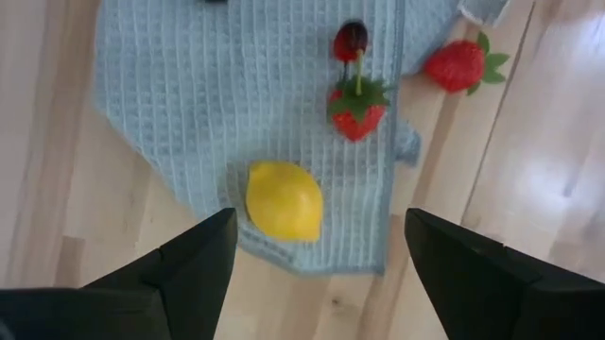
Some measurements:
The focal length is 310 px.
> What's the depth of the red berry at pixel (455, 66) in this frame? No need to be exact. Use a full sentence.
The photo places the red berry at pixel (455, 66) at a depth of 18 centimeters.
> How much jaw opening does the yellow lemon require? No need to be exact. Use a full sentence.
The yellow lemon is roughly 4 centimeters across.
